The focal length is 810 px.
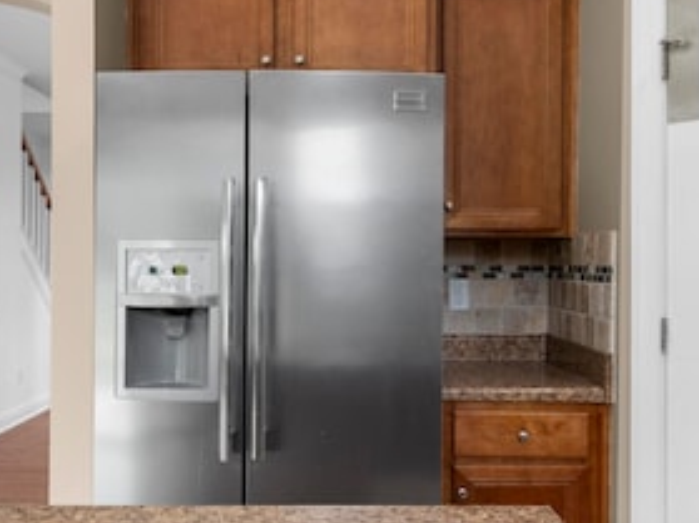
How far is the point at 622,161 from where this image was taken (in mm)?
2369

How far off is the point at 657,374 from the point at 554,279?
773mm

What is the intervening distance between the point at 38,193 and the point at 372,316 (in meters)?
5.48

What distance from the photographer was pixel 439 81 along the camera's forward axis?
2.27 m

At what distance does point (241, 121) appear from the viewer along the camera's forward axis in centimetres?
222

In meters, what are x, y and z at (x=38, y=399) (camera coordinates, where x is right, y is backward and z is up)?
(-2.51, -6.46, -1.11)

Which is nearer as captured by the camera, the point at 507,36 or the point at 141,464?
the point at 141,464

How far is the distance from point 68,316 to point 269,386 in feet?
1.98

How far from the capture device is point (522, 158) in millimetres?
2762

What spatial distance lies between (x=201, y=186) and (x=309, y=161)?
12.0 inches

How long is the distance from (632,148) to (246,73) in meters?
1.11

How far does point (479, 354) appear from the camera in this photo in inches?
121

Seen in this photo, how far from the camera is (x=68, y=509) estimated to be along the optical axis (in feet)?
3.64

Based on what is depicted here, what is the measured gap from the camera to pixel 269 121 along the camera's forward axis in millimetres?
2228

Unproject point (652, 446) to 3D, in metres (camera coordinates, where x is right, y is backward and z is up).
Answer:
(0.84, -2.30, -0.52)

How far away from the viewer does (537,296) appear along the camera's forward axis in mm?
3091

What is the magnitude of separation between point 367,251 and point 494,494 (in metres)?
0.85

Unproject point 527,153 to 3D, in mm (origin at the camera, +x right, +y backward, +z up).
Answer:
(596, -2761, 364)

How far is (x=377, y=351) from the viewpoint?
2.25 metres

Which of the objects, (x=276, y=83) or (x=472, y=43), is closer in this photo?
(x=276, y=83)

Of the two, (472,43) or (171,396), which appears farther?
(472,43)
